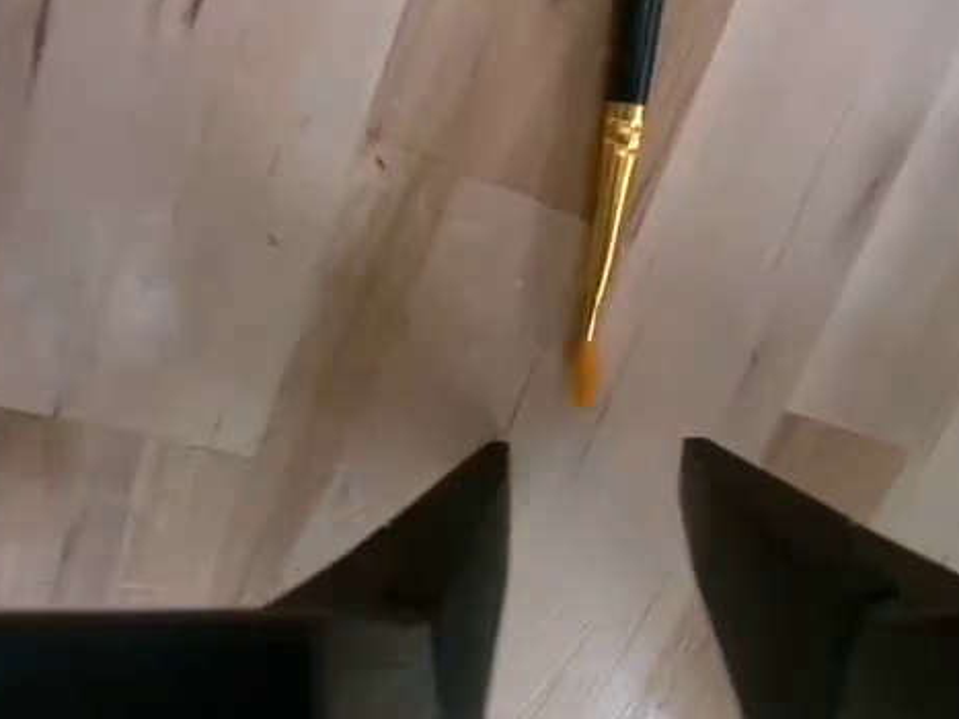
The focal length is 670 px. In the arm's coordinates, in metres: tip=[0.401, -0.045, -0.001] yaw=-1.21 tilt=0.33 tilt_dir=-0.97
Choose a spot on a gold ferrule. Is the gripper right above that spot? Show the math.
Gold ferrule: pixel (623, 116)
Spot straight below the gripper: (591, 446)
Offset right in the picture ≈ 0.002 m
Offset up in the picture ≈ 0.055 m
Picture right, in the arm's axes = (cos(yaw), sin(yaw)) = (cos(-1.21), sin(-1.21)) = (0.353, -0.936)
Picture up, in the arm's axes = (-sin(yaw), cos(yaw)) = (0.936, 0.353)
Move = offset right × picture right + offset up × picture up = 0.002 × (0.353, -0.936) + 0.055 × (0.936, 0.353) = (0.052, 0.018) m
Target = tip + move = (0.401, -0.045) + (0.052, 0.018) = (0.453, -0.027) m
Length of the move = √(0.052² + 0.018²) = 0.055 m
Lined up (within 0.02 m)? 0.055 ≥ 0.02, so no
